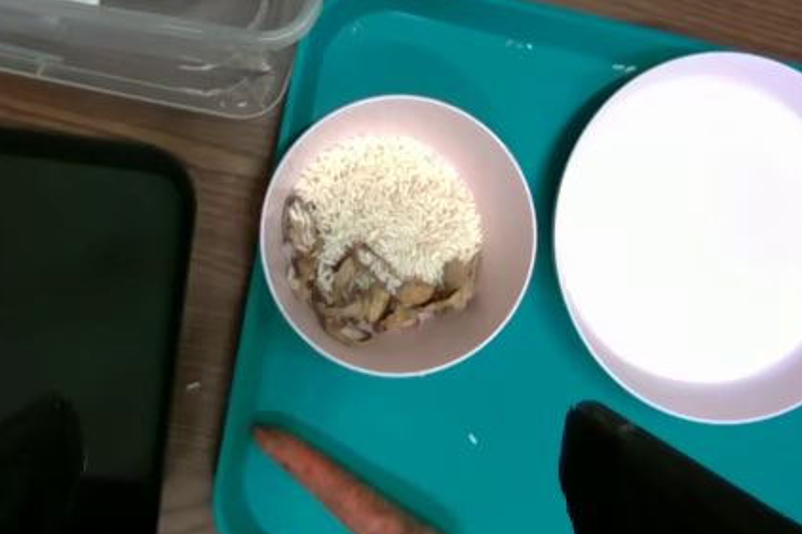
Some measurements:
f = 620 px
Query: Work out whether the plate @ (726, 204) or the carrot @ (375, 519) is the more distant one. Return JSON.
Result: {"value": "plate"}
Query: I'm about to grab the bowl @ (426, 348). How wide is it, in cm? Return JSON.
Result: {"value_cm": 12.0}
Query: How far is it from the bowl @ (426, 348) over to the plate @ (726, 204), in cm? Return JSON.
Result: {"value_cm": 19.0}
